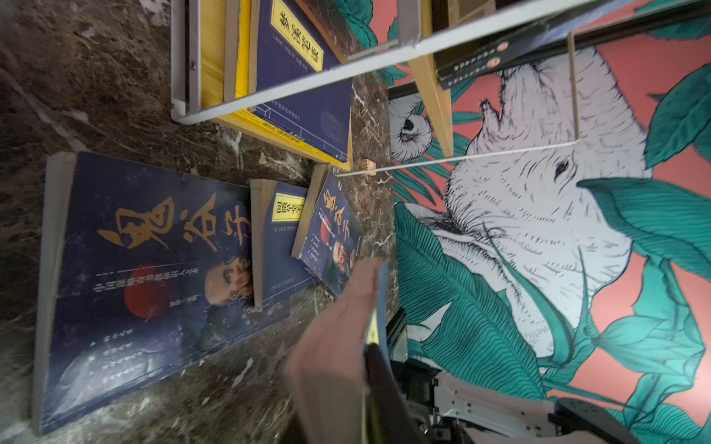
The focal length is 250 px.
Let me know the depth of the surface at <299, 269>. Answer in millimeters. about 332 mm
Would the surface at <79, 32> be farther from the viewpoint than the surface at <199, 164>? nope
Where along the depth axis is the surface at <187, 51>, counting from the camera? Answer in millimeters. about 220 mm
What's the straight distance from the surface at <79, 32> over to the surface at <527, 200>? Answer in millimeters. about 914 mm
